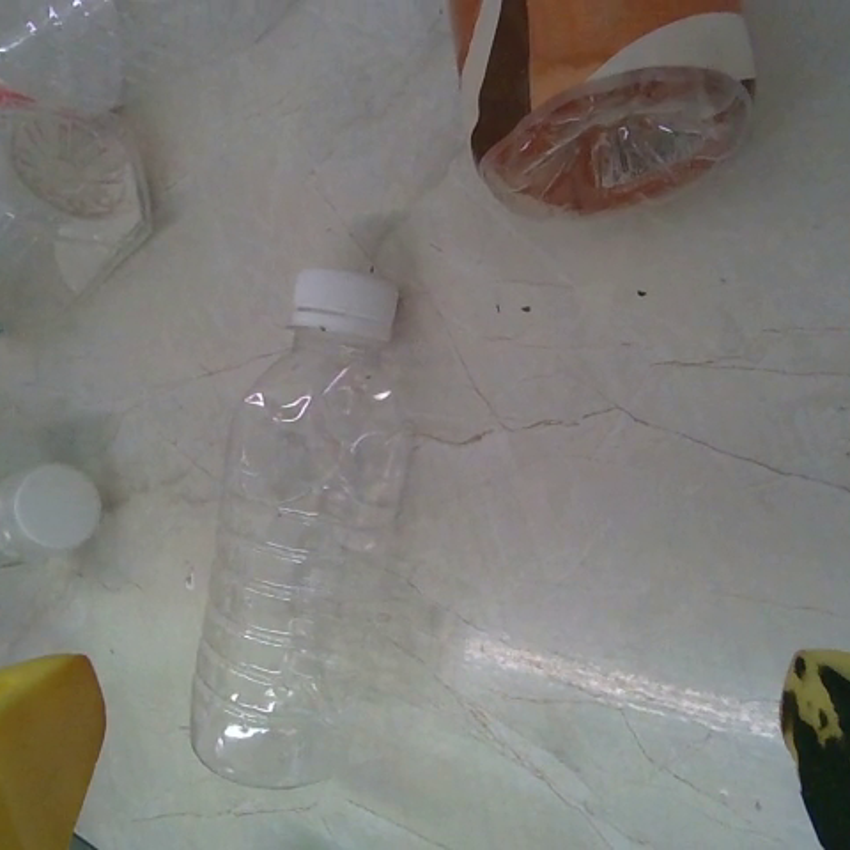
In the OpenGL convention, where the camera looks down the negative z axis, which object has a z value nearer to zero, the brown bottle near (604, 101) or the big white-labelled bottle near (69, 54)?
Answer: the brown bottle
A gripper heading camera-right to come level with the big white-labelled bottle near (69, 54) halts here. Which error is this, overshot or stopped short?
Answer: overshot
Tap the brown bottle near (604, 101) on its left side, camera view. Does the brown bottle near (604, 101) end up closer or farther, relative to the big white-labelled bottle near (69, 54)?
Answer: farther
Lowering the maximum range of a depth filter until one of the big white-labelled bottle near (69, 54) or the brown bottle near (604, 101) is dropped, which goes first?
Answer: the big white-labelled bottle
